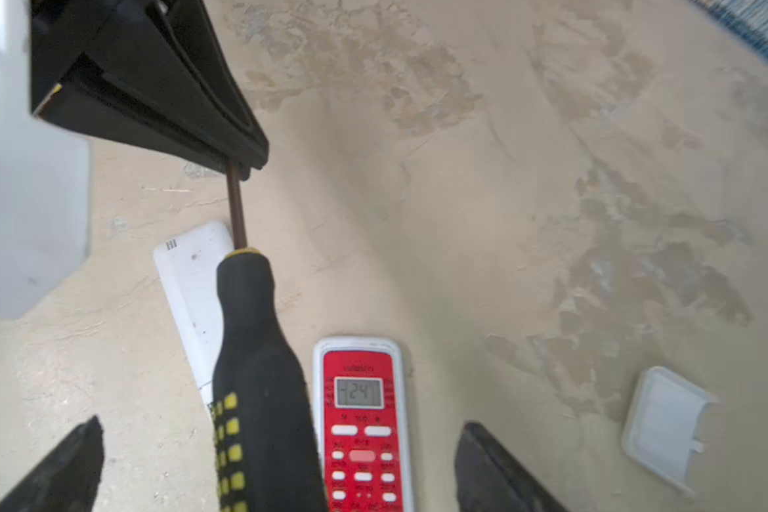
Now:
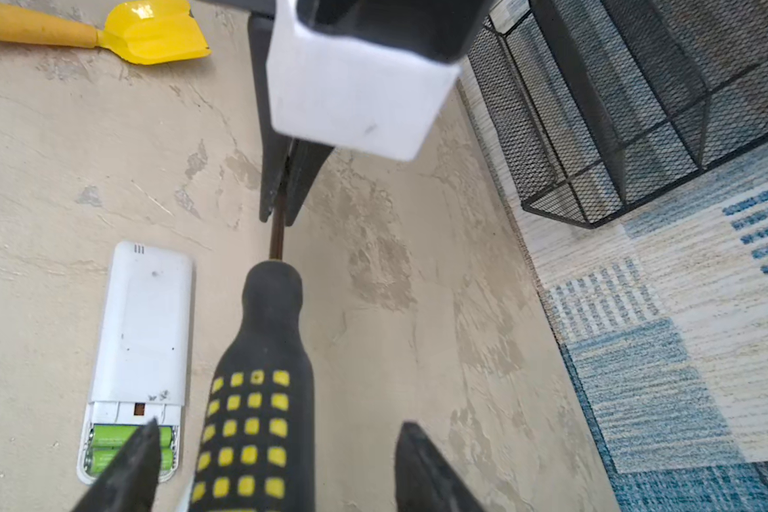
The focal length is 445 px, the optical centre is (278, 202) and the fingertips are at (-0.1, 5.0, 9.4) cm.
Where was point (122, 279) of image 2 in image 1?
[171, 278]
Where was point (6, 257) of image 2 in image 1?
[83, 317]
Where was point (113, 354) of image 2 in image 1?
[195, 342]
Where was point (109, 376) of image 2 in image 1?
[202, 361]
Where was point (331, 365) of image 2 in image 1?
[409, 224]
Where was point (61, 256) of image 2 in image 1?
[122, 289]
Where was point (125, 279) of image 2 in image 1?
[173, 277]
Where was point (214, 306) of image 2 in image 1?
[266, 241]
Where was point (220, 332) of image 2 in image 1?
[287, 263]
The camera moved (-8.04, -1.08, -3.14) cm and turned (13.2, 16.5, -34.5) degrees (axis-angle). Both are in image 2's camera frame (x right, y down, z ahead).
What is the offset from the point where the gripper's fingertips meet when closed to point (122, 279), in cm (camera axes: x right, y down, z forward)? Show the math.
Same point in image 1: (171, 278)
Lens distortion: small
Without the rotation = (171, 278) rotated by (-13.2, -16.5, 34.5) degrees = (-46, 268)
Parallax in x = -46 - 122 = -168 px
Pixels from centre = -46 - 278 = -324 px
Depth = (focal length * move right - pixels from centre * move ahead) / parallax = (445 * (-8.04) - (-324) * (-3.14)) / (-168) = (-3577.8 - 1017.36) / (-168) = -4595.16 / (-168) = 27.4 cm
Right of the camera ≈ -9.6 cm
Down from the camera ≈ 4.5 cm
Offset = (right, down, depth) - fingertips = (-9.6, 4.5, 27.4) - (-0.1, 5.0, 9.4) = (-9.5, -0.5, 18.0) cm
Would the fingertips close on that exact spot? no
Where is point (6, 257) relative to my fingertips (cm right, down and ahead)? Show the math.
Same point in image 1: (83, 317)
Lens distortion: small
Without the rotation = (83, 317) rotated by (-13.2, -16.5, 34.5) degrees = (-189, 248)
Parallax in x = -189 - 6 = -195 px
Pixels from centre = -189 - 278 = -467 px
Depth = (focal length * move right - pixels from centre * move ahead) / parallax = (445 * (-8.04) - (-467) * (-3.14)) / (-195) = (-3577.8 - 1466.38) / (-195) = -5044.18 / (-195) = 25.9 cm
Right of the camera ≈ -15.8 cm
Down from the camera ≈ 3.0 cm
Offset = (right, down, depth) - fingertips = (-15.8, 3.0, 25.9) - (-0.1, 5.0, 9.4) = (-15.7, -2.0, 16.5) cm
Would the fingertips close on that exact spot? no
